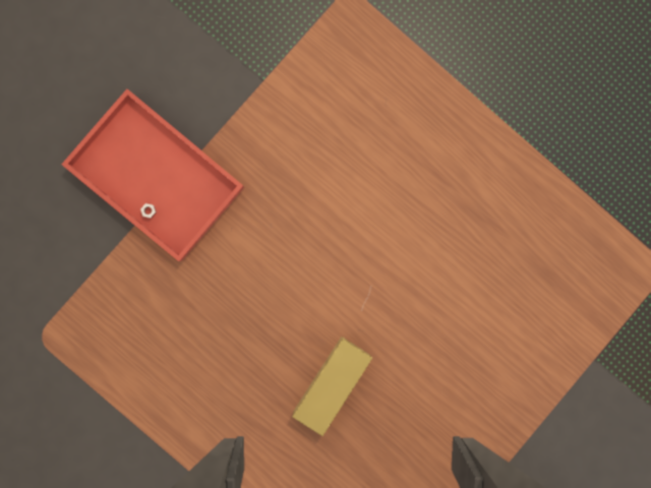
**Question:** Does the spot at (583, 138) sit beyond the 61 centimeters mark from the camera? Return JSON.
**Answer:** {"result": true}

**Question:** Say how far the tray at (153, 174) is from the nut at (144, 207). Use cm. Return JSON.
**Answer:** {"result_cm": 2.8}

**Question:** depth from camera for the spot at (595, 479)
Use cm. Return JSON.
**Answer:** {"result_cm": 45.3}

**Question:** How far back from the lens is the block at (332, 385)? Use cm. Return JSON.
**Answer:** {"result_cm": 43.0}

